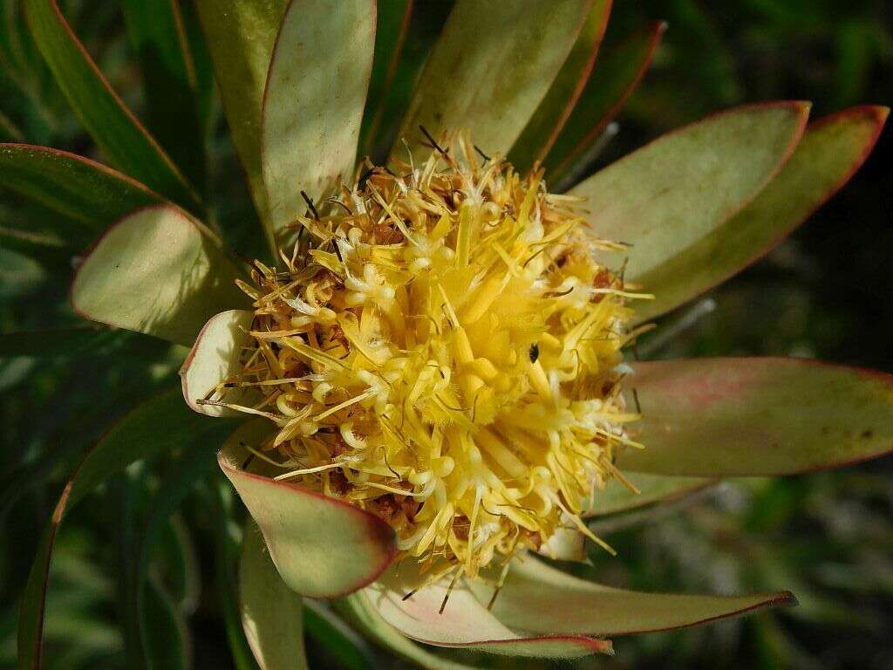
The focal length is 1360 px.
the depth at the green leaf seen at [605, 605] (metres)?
Roughly 0.102 m.
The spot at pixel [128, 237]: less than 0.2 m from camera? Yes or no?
Yes.
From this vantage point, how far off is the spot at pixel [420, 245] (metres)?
Roughly 0.098 m.
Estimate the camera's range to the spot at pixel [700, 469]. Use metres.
Roughly 0.111 m.
